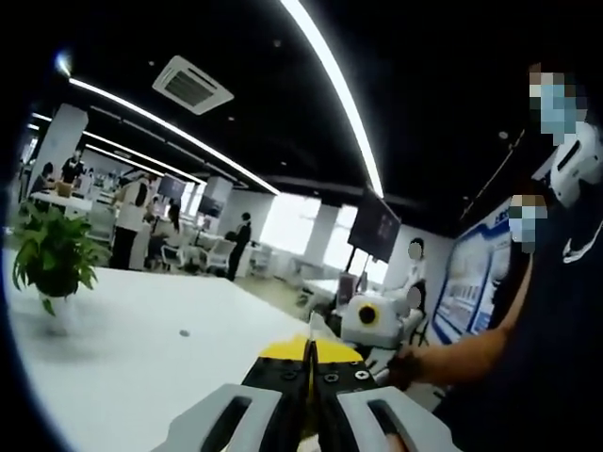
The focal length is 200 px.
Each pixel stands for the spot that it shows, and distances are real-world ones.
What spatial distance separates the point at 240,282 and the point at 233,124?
121.43 inches

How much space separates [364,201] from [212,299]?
969 mm

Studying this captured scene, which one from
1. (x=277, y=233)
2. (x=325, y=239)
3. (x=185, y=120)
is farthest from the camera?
(x=277, y=233)

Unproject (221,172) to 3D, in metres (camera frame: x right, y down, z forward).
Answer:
(-2.797, -2.284, 5.466)

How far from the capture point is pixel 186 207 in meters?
5.53

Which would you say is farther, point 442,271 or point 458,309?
point 442,271

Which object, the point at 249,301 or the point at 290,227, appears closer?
the point at 249,301

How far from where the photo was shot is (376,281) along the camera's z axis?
4.56m

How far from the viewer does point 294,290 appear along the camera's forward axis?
4.82 meters

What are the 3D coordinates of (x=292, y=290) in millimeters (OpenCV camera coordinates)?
(-465, 1075, 4744)

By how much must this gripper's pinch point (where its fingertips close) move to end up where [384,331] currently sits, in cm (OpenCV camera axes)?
(8.8, 5.0, 8.2)

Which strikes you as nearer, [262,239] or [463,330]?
[463,330]

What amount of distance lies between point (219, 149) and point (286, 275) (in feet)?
11.91

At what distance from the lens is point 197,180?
5.79 m

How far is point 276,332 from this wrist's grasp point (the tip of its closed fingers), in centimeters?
83.1

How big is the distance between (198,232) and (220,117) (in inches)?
85.99

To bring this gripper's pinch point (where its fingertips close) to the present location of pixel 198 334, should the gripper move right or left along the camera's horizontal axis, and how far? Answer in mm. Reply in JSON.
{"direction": "left", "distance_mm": 405}

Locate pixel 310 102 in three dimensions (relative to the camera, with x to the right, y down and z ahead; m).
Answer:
(-0.017, -1.778, 1.996)

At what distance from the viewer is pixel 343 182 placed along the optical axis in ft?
14.21

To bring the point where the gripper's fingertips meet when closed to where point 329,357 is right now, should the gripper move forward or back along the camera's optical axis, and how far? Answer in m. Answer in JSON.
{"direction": "back", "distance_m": 0.042}

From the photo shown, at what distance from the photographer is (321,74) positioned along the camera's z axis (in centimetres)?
149.1

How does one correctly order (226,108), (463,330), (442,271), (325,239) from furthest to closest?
1. (325,239)
2. (442,271)
3. (226,108)
4. (463,330)

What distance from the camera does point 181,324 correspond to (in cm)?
59.0

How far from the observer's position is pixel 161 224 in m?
2.43

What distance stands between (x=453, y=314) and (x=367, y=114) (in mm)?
3172

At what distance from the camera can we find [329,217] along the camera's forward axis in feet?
17.75

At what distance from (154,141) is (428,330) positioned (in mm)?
8220
